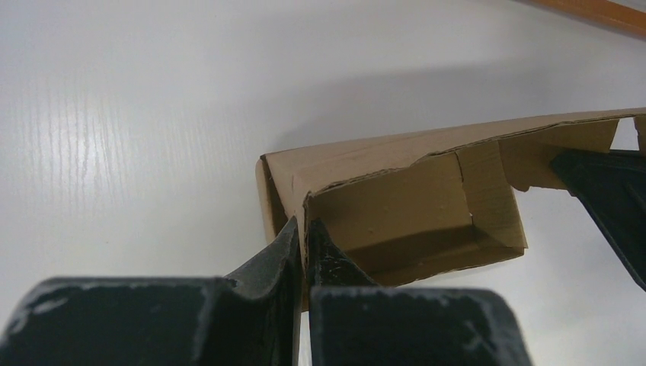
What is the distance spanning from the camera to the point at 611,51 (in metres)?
0.341

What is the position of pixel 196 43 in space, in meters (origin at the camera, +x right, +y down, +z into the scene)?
(-0.098, -0.110, 0.254)

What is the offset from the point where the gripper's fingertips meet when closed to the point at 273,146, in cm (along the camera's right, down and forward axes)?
(-3.2, -4.7, 10.8)

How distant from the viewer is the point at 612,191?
167 mm

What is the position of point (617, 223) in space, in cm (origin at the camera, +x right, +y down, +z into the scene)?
(15.3, 2.0, 16.8)

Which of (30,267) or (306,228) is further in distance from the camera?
(30,267)

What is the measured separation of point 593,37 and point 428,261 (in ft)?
0.983

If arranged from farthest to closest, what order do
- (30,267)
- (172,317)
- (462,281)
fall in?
(462,281)
(30,267)
(172,317)

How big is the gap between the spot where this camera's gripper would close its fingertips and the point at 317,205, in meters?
0.106

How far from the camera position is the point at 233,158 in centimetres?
25.0

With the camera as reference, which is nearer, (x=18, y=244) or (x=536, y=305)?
(x=18, y=244)

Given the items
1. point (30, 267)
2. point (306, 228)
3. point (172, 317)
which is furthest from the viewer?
point (30, 267)

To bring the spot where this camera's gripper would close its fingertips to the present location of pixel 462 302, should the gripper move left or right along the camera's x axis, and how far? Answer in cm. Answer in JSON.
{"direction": "right", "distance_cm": 2.0}

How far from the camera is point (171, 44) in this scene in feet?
0.820

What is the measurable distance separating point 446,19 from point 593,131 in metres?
0.187

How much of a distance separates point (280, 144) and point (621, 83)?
0.362 meters

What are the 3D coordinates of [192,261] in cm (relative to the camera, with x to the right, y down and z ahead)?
(-9.3, 5.5, 23.6)

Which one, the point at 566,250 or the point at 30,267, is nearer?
the point at 30,267

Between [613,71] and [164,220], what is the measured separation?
45.4 centimetres

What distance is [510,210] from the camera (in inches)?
9.95

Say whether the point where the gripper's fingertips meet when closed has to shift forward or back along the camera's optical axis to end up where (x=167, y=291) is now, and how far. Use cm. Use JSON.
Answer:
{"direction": "back", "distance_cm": 11.6}

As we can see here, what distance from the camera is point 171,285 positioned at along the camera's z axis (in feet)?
0.112

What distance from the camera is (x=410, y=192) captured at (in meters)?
0.269

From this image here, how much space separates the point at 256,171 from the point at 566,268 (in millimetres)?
294

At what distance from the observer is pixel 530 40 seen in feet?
1.054

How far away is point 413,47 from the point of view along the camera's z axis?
0.293 meters

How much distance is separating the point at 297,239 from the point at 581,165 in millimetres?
163
